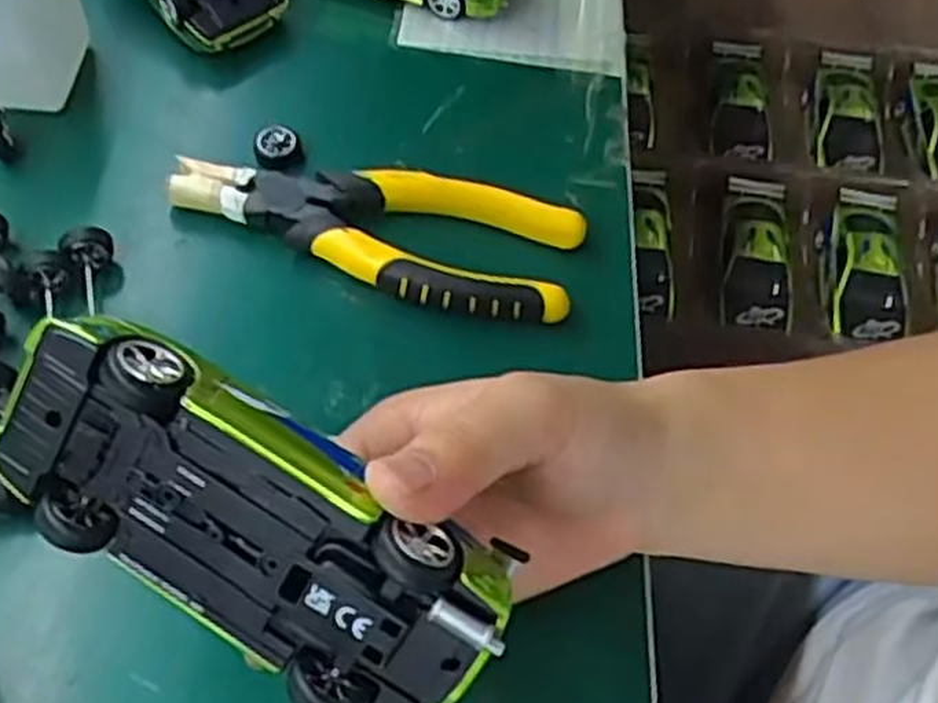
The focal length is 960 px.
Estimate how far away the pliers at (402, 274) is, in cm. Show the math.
Edges: (177, 159), (581, 246)
True span across the view: about 16.5 cm
Apparent span = sqrt((581 - 177)^2 + (246 - 159)^2) = 413 px
Distance from the camera = focal length * true span / apparent span = 960 * 16.5 / 413 = 38.4 cm
